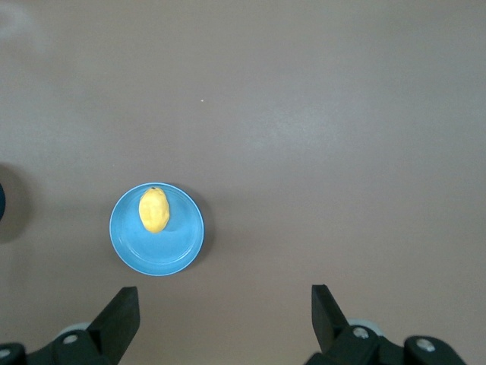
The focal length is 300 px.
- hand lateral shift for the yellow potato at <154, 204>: 6.3 inches to the left.
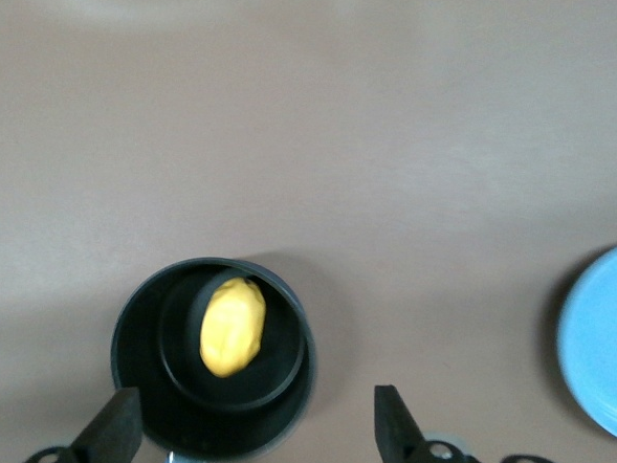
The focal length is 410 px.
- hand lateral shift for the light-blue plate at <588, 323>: 11.8 inches to the right.
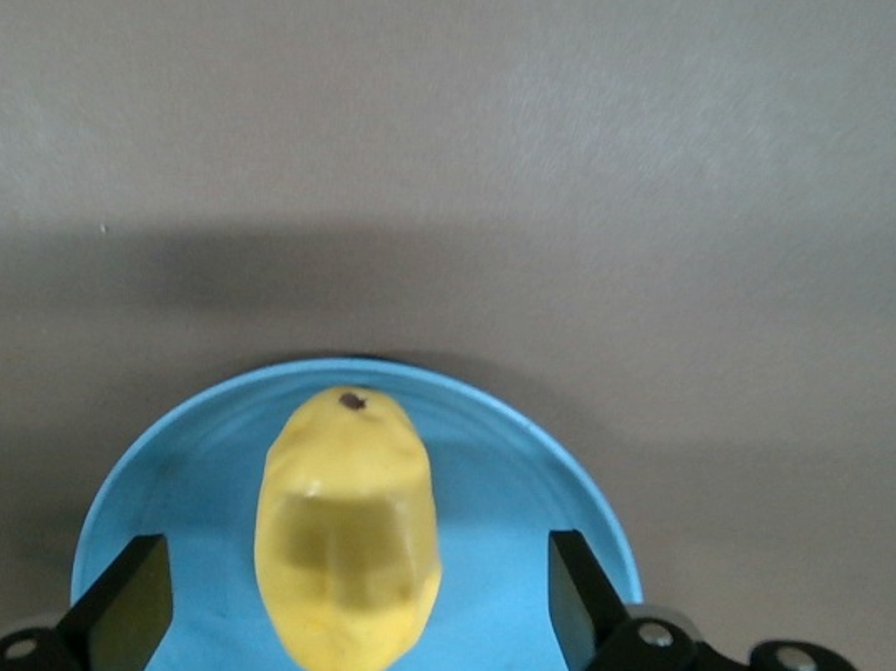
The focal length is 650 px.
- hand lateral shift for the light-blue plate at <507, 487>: 1.8 inches to the right.
